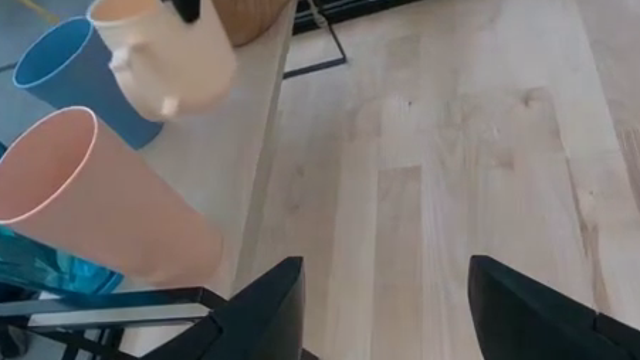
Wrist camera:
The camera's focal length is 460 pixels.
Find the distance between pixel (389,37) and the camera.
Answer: 63.2cm
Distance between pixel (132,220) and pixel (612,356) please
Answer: 25.8cm
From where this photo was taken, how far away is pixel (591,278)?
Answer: 35.8cm
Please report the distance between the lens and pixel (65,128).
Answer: 28.0cm
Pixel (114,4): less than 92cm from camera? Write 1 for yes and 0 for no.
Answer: 1
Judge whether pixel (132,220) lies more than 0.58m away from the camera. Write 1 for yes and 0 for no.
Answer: 0
